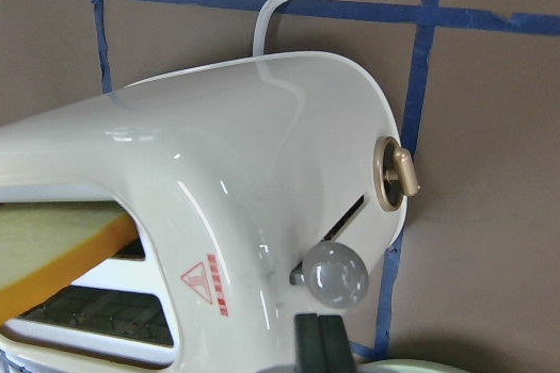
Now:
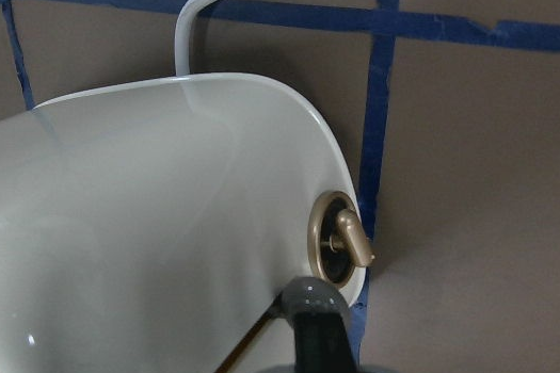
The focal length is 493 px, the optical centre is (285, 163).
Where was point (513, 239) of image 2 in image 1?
[522, 182]
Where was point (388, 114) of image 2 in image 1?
[426, 86]
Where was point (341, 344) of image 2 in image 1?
on the gripper
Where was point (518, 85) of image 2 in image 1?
[527, 60]
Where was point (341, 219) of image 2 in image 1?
[397, 154]
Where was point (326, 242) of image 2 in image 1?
[384, 175]
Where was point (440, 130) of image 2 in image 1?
[467, 97]
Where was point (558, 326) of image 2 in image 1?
[557, 253]
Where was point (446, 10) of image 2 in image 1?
[474, 5]
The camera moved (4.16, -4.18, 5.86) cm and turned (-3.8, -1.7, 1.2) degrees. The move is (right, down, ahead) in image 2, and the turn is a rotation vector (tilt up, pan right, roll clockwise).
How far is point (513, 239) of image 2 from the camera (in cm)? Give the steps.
Match in image 1: (522, 182)
Lens distortion: small
With the camera's turn undone = (522, 182) rotated by (3.8, 1.7, -1.2) degrees = (540, 144)
Disparity in y = 144 - 239 = -95 px
Pixels from centre = 144 - 163 = -19 px
Depth = (focal length × move down - pixels from centre × move ahead) / disparity = (493 × (-4.18) - (-19) × 5.86) / (-95) = (-2060.74 - (-111.34)) / (-95) = -1949.4 / (-95) = 20.5 cm
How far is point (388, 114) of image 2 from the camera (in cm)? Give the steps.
Match in image 1: (426, 86)
Lens distortion: small
With the camera's turn undone = (426, 86) rotated by (3.8, 1.7, -1.2) degrees = (442, 48)
Disparity in y = 48 - 114 = -66 px
Pixels from centre = 48 - 163 = -115 px
Depth = (focal length × move down - pixels from centre × move ahead) / disparity = (493 × (-4.18) - (-115) × 5.86) / (-66) = (-2060.74 - (-673.9)) / (-66) = -1386.84 / (-66) = 21.0 cm
